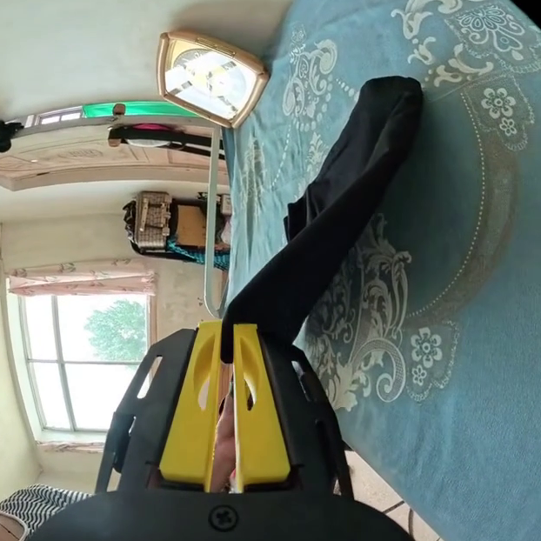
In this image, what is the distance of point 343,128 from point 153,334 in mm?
3642

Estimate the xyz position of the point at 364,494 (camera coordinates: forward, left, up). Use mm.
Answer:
(846, -544, -1061)

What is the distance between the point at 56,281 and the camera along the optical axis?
2700 mm

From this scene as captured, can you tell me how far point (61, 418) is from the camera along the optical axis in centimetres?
282.4

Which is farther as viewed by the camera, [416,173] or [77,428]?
[77,428]

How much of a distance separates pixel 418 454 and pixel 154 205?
2.75m

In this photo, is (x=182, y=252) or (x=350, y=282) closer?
(x=350, y=282)

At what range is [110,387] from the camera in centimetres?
322.6

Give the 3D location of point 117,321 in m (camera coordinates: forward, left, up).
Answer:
(3.233, 2.358, -0.701)

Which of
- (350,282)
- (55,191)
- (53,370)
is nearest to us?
(350,282)

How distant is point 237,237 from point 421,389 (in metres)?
0.92

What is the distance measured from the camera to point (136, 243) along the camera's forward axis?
2.38 m

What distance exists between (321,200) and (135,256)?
3.28 m

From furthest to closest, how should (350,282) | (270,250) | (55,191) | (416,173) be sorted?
(55,191) > (270,250) > (350,282) > (416,173)

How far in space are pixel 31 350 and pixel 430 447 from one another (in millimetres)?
5042

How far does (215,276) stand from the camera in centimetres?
354.1

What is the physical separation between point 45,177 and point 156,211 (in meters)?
1.24

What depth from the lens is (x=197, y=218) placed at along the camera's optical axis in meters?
2.75

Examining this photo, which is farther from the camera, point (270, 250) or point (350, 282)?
point (270, 250)

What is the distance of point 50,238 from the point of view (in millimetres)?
2612

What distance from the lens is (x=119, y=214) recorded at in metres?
2.98

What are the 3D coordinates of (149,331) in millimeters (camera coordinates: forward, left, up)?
(3315, 1844, -881)

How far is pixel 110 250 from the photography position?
2954 mm
